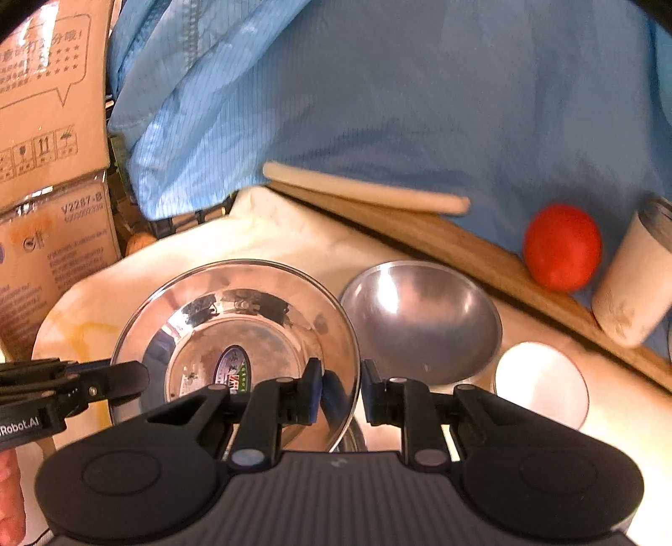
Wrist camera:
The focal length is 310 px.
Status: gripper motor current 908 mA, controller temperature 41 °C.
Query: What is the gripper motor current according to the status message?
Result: The gripper motor current is 908 mA.
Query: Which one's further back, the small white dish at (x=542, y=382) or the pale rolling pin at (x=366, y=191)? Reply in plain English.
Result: The pale rolling pin is the farther one.
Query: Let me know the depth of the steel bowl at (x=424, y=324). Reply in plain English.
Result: 25.2 centimeters or so.
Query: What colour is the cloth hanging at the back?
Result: Light blue
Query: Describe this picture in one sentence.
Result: A black gripper reaches over a table with shiny metal dishes, a white dish, a wooden board, a pale rod, a red ball-shaped item and a pale cup, with a blue cloth behind and cardboard boxes to the left.
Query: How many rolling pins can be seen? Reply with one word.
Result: One
